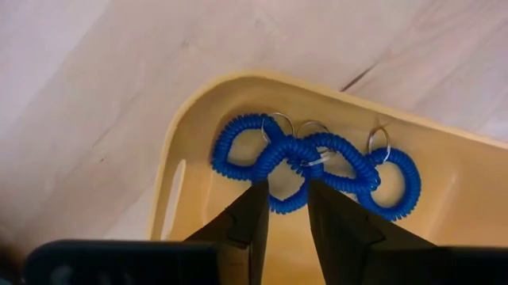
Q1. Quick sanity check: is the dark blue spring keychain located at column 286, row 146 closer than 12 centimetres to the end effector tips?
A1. yes

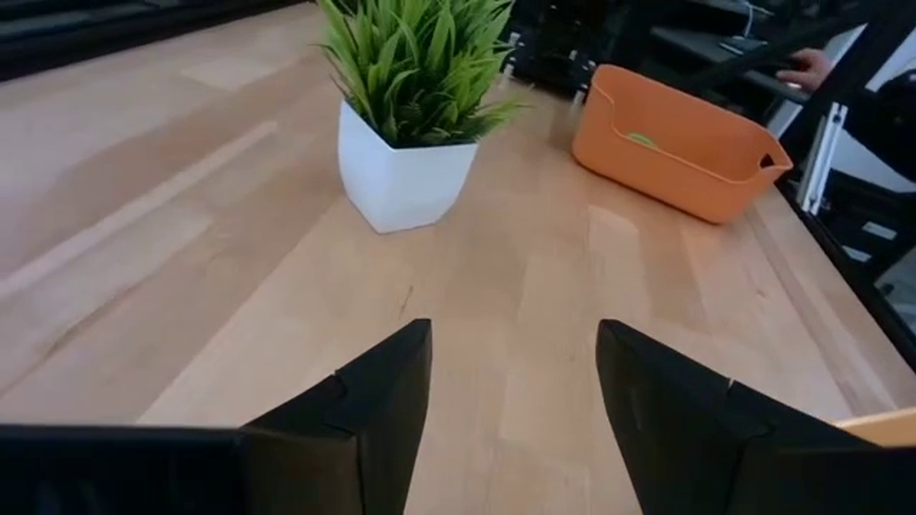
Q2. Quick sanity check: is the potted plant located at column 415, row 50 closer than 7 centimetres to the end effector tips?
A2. no

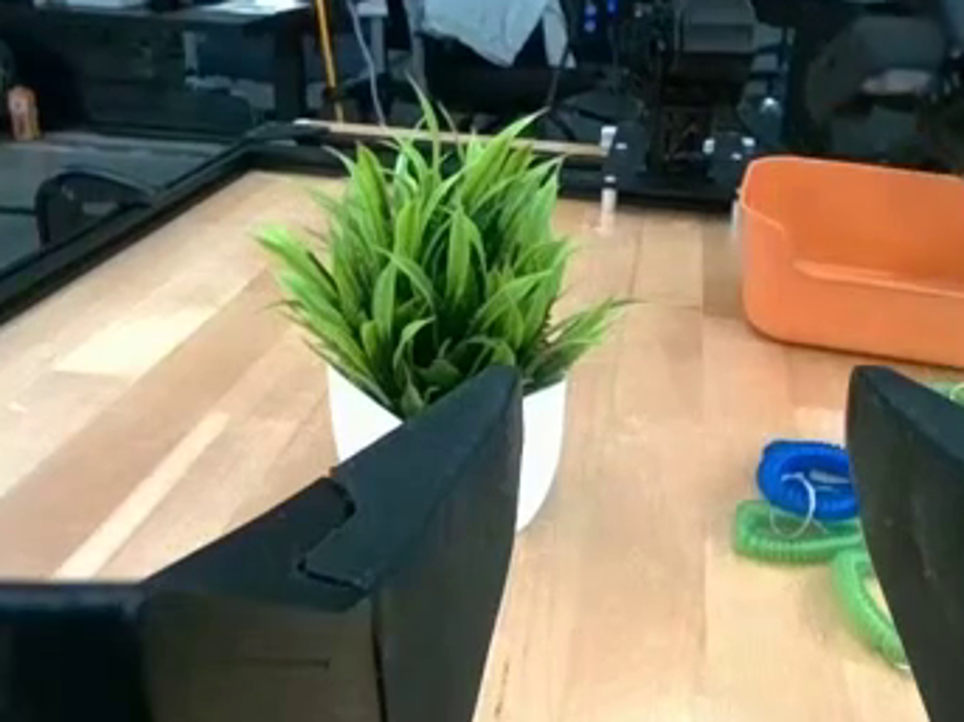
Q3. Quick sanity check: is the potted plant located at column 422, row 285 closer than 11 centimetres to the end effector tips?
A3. no

